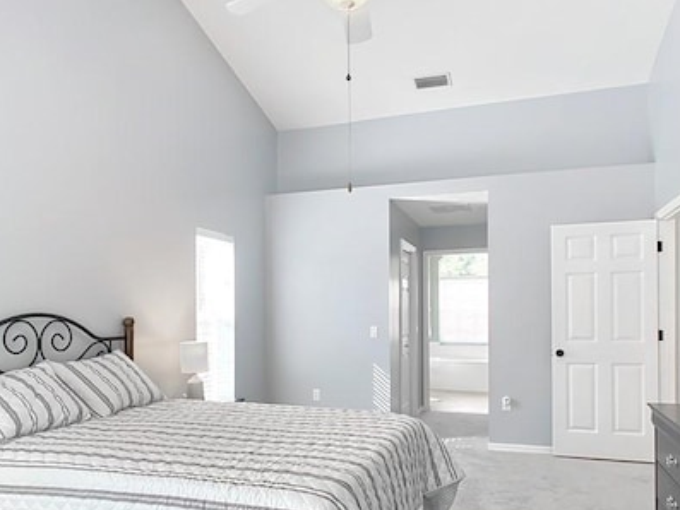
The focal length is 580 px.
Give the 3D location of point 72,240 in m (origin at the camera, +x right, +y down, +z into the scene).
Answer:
(-1.72, -0.09, 3.69)

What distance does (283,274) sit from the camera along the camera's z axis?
626 cm

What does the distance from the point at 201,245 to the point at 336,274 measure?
1.48m

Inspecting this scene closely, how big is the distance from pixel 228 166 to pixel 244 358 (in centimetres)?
190

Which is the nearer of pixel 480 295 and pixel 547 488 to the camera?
pixel 547 488

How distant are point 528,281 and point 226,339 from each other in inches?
114

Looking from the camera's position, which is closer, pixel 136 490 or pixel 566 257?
pixel 136 490

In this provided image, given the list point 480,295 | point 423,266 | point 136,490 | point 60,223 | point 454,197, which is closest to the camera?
point 136,490

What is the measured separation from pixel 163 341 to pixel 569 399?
11.7 feet

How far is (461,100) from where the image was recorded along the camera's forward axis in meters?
6.11

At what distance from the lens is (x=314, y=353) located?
19.9 feet

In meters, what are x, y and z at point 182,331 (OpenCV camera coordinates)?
(-1.34, 0.65, 4.84)

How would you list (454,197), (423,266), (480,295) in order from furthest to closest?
(480,295), (423,266), (454,197)

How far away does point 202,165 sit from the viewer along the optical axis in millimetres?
5275

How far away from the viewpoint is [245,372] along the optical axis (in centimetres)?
580

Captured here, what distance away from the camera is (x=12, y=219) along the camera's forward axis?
326 cm

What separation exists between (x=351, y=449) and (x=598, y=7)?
165 inches

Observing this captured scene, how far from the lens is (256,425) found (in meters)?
2.94

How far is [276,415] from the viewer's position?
127 inches

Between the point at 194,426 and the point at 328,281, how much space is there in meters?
3.33

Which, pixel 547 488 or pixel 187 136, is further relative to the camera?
pixel 187 136

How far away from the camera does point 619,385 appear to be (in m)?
5.06

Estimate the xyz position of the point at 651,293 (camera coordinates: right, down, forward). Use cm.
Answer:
(263, 34, 502)
